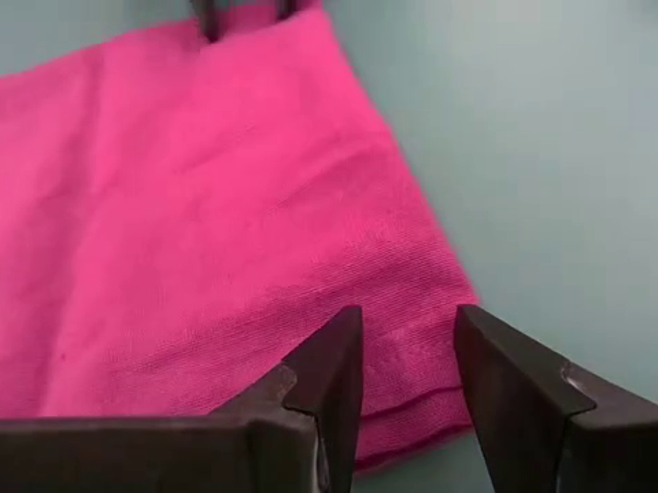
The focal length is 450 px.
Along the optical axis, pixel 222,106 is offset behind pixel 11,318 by 2.5 centimeters.
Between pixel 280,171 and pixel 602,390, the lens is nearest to pixel 602,390.
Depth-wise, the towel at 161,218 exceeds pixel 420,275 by 3.5 centimeters.
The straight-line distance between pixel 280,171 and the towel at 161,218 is 4.5 centimeters.
